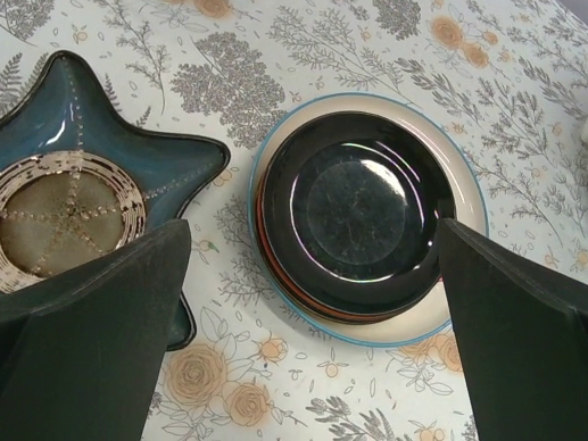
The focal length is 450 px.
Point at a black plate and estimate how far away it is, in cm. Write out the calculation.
Location: (357, 193)
Opposite edges: (358, 113), (358, 314)
Size in pixels = 314 − 113 = 201 px
Actual size ≈ 14.7 cm
Depth = focal length × actual size ÷ size in pixels = 450 × 14.7 ÷ 201 = 32.9 cm
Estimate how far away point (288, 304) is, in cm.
30.6
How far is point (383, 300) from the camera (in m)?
0.30
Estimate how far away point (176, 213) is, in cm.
29.9
